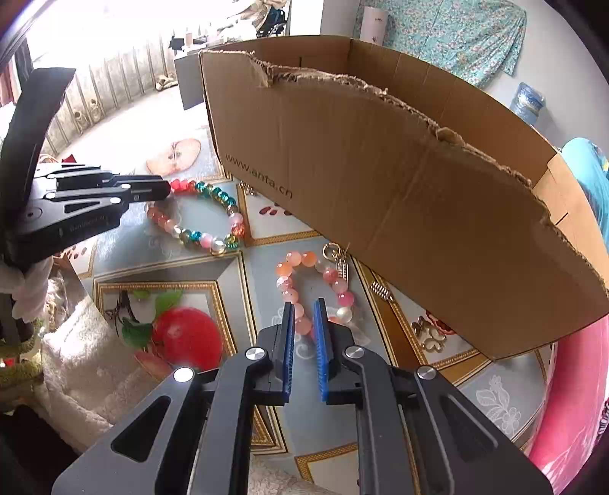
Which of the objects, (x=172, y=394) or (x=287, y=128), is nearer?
(x=172, y=394)

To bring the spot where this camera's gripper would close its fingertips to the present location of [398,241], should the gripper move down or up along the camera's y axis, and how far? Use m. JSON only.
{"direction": "up", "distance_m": 0.042}

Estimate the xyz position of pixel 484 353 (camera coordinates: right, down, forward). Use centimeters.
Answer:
(15.3, 8.5, 13.8)

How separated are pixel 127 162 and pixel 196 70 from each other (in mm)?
1328

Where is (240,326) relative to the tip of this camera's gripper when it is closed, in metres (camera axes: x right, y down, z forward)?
(-0.043, 0.014, 0.021)

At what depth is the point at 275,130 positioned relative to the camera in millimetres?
128

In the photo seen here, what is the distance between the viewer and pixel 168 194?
0.192m

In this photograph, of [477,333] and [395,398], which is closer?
[395,398]

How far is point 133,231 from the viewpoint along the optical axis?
18.1 centimetres

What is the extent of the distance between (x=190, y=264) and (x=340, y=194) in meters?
0.124

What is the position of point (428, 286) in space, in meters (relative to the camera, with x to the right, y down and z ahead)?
(0.082, 0.023, 0.137)

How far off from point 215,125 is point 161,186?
7.5 cm

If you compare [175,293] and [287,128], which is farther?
[175,293]

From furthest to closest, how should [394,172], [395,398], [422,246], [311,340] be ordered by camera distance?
[311,340] > [422,246] > [394,172] > [395,398]

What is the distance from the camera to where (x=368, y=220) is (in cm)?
13.3

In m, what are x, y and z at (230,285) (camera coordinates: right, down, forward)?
(-0.053, 0.024, 0.165)

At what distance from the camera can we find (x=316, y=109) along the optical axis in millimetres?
98

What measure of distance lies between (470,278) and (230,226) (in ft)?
0.593

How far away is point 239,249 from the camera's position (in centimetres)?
18.1

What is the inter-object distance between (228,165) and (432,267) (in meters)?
0.184

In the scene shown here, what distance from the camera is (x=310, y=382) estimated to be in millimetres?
134

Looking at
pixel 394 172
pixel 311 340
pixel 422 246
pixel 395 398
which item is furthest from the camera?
pixel 311 340

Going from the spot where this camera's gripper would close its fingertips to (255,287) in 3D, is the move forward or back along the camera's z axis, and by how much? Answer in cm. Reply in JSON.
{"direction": "forward", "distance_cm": 3.7}

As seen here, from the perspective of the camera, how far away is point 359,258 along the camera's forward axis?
0.169 m

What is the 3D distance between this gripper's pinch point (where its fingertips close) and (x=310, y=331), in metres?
0.028

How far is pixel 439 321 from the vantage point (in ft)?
0.515

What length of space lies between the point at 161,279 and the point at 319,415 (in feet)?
0.504
